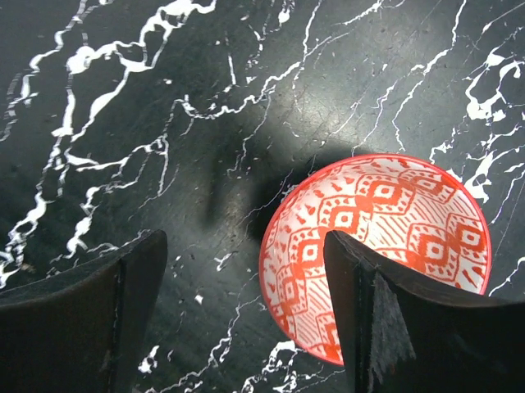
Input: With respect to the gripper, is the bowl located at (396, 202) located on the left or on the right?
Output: Hmm, right.
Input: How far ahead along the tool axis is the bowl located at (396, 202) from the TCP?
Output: 0.039 meters more.
